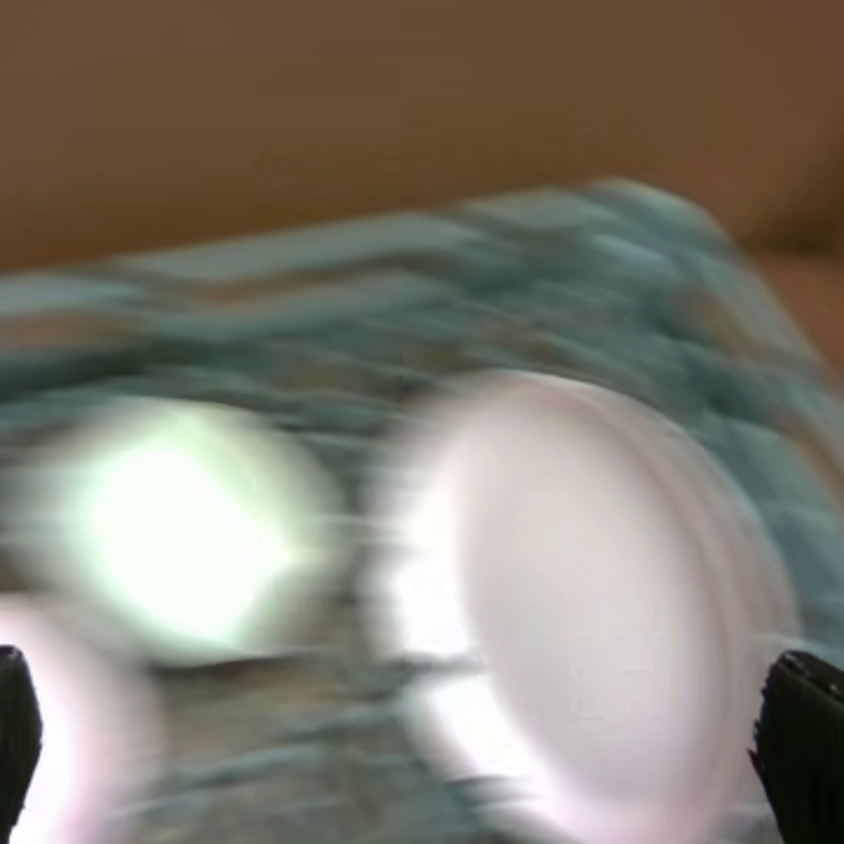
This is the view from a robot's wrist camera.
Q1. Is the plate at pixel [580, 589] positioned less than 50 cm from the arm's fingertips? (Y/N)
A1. Y

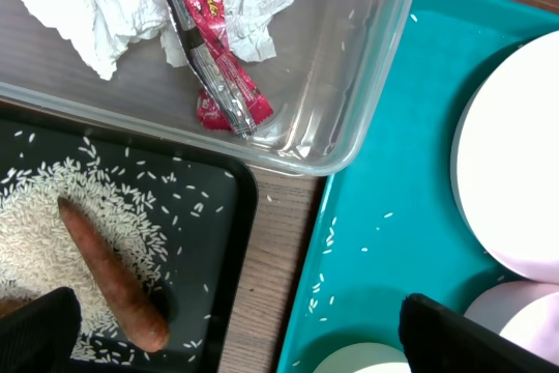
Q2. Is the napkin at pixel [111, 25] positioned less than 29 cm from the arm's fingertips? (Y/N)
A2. Y

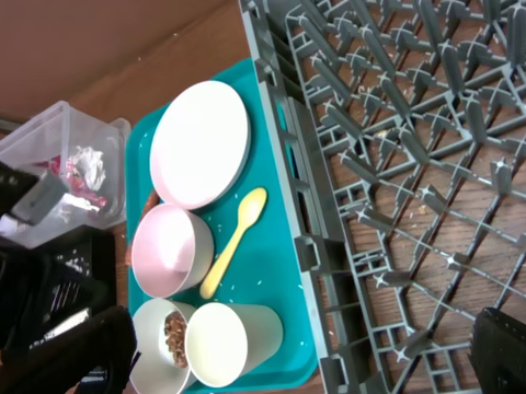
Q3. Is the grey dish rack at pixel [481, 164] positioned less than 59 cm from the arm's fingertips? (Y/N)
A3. Y

